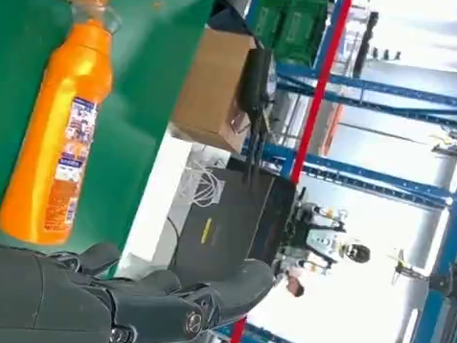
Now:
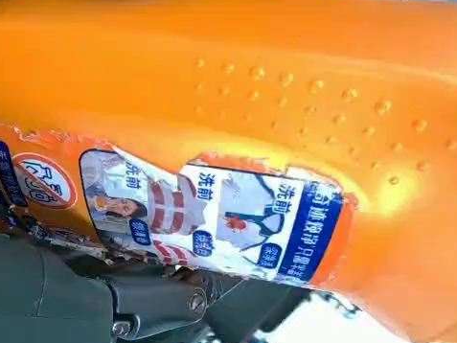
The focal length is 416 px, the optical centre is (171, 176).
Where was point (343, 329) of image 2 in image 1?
[326, 287]
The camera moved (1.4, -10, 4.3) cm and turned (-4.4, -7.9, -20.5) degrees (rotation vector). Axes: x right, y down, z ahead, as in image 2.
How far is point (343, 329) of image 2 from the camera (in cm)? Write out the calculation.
Match in image 1: (326, 287)
Lens distortion: small
With the camera's turn undone = (326, 287) rotated by (4.4, 7.9, 20.5) degrees = (343, 318)
Disparity in y = 318 - 329 = -11 px
Pixels from centre = 318 - 176 = 142 px
Depth = (focal length * move down - pixels from centre * move ahead) / disparity = (416 * (-10) - 142 * 4.3) / (-11) = (-4160 - 610.6) / (-11) = -4770.6 / (-11) = 433.7 cm
